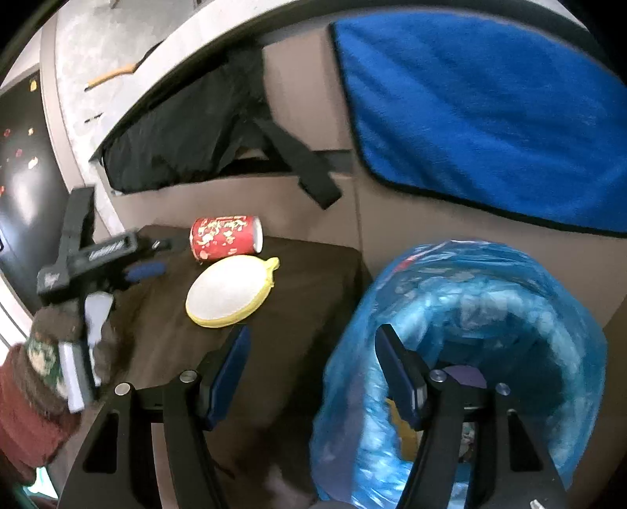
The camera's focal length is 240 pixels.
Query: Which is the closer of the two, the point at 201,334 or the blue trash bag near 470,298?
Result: The blue trash bag near 470,298
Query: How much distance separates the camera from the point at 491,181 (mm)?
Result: Around 148 mm
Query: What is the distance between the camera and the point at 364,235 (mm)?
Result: Around 271 mm
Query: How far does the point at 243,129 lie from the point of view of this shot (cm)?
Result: Around 23 cm
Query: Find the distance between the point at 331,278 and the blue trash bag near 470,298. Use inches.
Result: Around 6 in
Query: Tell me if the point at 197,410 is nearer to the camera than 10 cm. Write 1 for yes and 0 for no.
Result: 1
